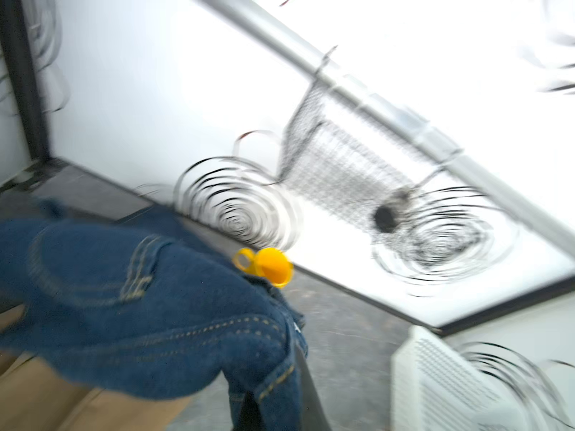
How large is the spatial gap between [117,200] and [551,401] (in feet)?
3.416

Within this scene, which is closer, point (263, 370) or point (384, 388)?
point (263, 370)

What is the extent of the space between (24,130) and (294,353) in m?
0.631

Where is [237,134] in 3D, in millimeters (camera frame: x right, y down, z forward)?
(-95, -143, 453)

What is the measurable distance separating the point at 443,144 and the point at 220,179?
1.389 feet

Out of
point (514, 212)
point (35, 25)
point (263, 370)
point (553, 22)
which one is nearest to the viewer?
point (263, 370)

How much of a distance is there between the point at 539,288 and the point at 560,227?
0.718 ft

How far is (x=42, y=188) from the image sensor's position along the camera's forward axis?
0.421 metres

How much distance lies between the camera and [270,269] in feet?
1.628

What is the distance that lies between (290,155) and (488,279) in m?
0.575

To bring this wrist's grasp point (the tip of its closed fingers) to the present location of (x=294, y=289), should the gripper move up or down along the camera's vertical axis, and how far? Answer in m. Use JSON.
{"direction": "down", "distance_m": 0.119}

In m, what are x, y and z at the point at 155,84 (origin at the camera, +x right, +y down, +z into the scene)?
(-0.231, -0.212, 0.411)

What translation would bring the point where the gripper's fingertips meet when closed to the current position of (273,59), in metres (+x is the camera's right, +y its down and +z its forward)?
(-0.018, -0.269, 0.265)

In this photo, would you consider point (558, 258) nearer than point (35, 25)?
No

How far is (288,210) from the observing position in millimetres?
562

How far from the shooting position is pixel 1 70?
0.355 m

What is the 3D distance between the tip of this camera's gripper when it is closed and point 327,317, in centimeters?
54.1

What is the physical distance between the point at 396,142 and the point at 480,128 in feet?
0.391

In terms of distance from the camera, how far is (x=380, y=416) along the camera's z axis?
515 mm

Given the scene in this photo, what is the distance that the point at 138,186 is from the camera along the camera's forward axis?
1.833ft

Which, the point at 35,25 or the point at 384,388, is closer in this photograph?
the point at 35,25

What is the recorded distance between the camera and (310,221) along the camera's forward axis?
0.576 m

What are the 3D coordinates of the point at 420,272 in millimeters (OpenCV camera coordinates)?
(342, 137, 636)

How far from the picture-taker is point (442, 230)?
539 mm

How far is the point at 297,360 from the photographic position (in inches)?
3.19

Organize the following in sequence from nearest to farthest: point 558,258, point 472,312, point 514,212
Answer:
point 514,212 → point 558,258 → point 472,312

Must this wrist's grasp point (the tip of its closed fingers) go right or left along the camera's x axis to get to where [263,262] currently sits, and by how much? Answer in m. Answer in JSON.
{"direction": "left", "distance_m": 0.046}
